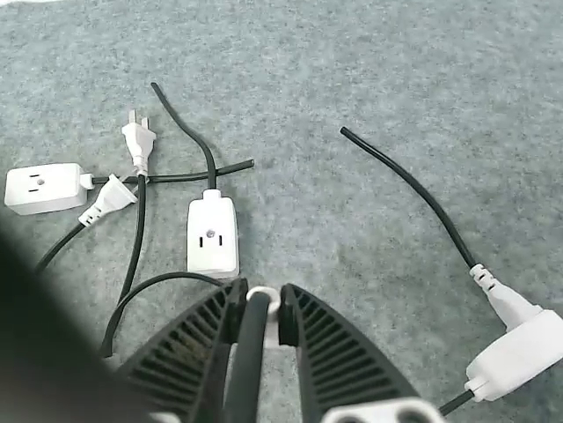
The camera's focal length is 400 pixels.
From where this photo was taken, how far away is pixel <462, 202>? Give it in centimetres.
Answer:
25.2 cm
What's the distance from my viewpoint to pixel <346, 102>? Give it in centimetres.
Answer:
29.7 cm
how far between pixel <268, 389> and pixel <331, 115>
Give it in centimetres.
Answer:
19.0 cm
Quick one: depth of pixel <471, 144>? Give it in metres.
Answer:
0.269 m
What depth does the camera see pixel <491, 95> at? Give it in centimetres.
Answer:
28.2 cm
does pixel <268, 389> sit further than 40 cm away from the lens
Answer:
No
